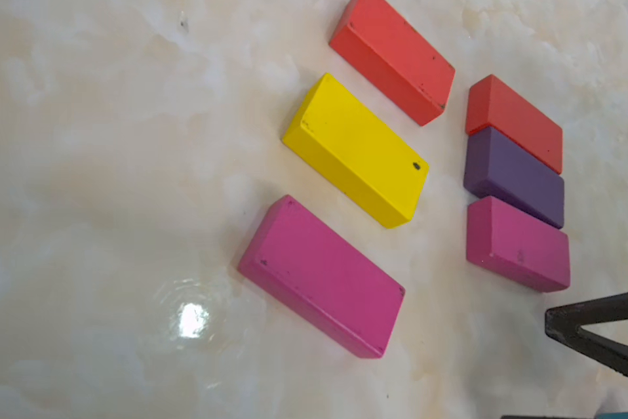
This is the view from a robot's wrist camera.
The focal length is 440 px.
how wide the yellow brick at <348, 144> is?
Around 3.2 cm

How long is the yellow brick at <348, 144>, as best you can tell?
Around 6.1 cm

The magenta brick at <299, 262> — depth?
Around 15.2 cm

